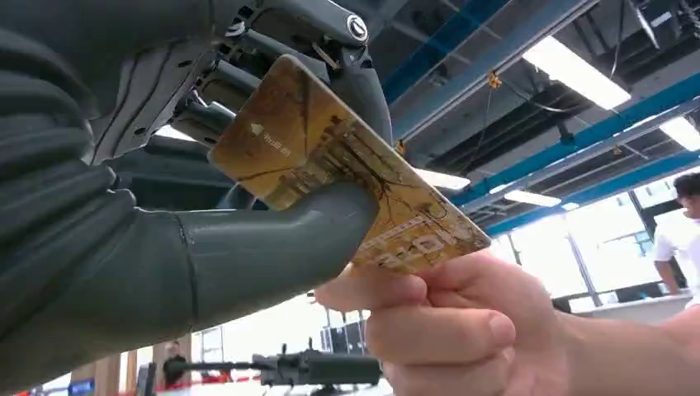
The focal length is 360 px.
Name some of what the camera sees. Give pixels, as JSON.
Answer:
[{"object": "card", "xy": [337, 157]}]

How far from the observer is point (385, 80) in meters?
2.523

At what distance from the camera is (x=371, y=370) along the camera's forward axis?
0.554 m
